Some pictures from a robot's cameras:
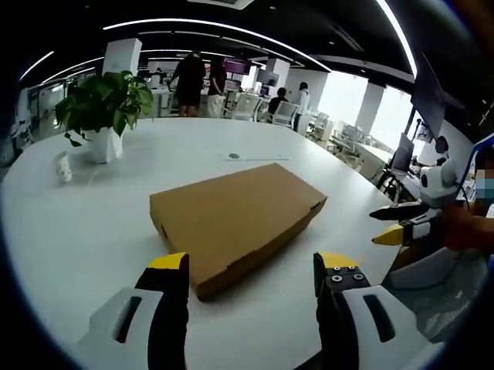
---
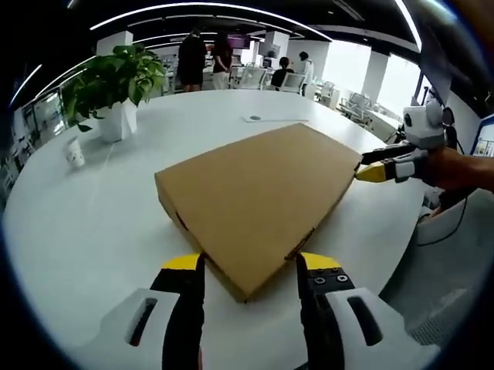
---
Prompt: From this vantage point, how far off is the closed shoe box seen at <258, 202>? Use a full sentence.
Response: The distance between the camera and the closed shoe box seen at <258, 202> comes out to 14.5 cm.

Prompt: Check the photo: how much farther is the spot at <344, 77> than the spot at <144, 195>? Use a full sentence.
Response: In this image, the spot at <344, 77> is behind the spot at <144, 195> by roughly 363.5 cm.

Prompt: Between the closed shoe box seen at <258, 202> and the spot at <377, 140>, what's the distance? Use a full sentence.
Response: distance from the closed shoe box seen at <258, 202> to the spot at <377, 140> is roughly 88.4 cm

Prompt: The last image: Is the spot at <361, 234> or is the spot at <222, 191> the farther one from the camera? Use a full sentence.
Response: Checking the spot at <361, 234> against the spot at <222, 191>, the farther from the camera turns out to be the spot at <361, 234>.

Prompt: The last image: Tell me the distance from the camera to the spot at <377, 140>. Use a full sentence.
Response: Relative to the camera, the spot at <377, 140> sits at a depth of 66.7 cm.

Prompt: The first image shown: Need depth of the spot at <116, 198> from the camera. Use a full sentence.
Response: The spot at <116, 198> has a depth from the camera of 28.4 cm.

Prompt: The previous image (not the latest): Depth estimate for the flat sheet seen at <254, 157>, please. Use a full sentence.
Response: The range from the camera to the flat sheet seen at <254, 157> is 62.2 cm.

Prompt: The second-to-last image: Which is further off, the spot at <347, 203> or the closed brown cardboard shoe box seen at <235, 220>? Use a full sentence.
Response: Of the spot at <347, 203> and the closed brown cardboard shoe box seen at <235, 220>, the one sitting further away is the spot at <347, 203>.

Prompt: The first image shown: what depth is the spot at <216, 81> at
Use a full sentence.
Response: Seen from the camera, the spot at <216, 81> lies at a depth of 232.1 cm.

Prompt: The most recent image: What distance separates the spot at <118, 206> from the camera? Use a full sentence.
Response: The camera is separated from the spot at <118, 206> by 21.6 cm.

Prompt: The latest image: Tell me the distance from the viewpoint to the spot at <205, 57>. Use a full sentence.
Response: The estimated depth of the spot at <205, 57> from the camera is 203.3 cm.

